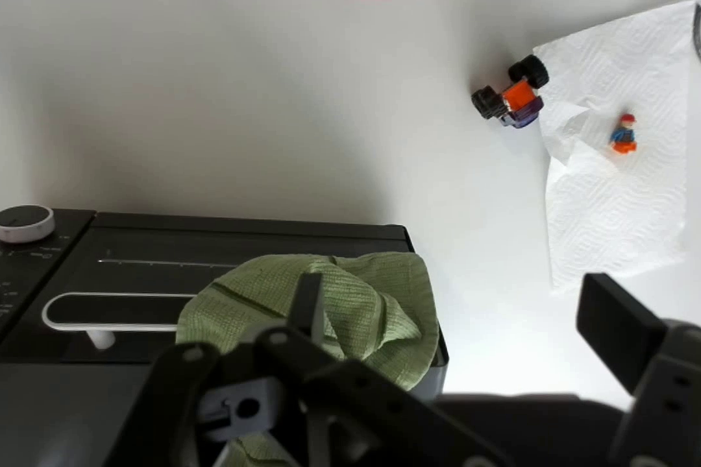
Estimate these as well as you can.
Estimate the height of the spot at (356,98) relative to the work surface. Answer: 0.00 m
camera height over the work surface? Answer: 0.45 m
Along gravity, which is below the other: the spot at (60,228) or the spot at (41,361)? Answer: The spot at (60,228)
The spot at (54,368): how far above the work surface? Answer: 0.21 m
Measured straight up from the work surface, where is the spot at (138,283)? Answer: 0.12 m
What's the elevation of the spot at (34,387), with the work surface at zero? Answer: 0.21 m
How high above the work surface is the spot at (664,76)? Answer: 0.00 m
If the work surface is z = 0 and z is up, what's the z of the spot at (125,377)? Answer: 0.20 m
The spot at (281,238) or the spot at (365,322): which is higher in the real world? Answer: The spot at (365,322)
